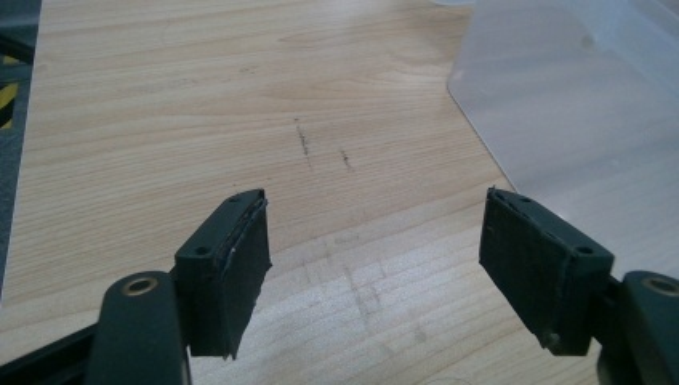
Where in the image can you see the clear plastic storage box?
(577, 121)

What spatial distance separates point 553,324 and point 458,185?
0.131m

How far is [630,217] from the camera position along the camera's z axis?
0.576 feet

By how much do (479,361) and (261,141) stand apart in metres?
0.159

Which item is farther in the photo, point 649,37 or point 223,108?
point 223,108

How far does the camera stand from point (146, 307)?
60 mm

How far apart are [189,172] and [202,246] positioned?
0.441ft

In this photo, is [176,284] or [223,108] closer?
[176,284]

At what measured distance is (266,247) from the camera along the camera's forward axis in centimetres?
10.0

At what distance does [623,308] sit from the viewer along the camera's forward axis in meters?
0.062

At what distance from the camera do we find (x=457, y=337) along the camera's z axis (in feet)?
0.505

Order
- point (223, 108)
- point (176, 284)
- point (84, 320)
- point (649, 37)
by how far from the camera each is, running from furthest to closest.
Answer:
point (223, 108) → point (84, 320) → point (649, 37) → point (176, 284)

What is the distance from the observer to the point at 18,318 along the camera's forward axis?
14.7 centimetres

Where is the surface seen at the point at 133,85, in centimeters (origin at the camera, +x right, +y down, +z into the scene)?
(-13.4, -6.9, 22.4)

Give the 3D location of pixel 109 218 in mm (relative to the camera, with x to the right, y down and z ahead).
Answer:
(-116, 13, 174)

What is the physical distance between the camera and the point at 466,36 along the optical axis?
0.214m

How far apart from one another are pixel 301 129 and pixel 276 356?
5.03 inches

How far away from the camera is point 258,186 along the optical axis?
0.189 m
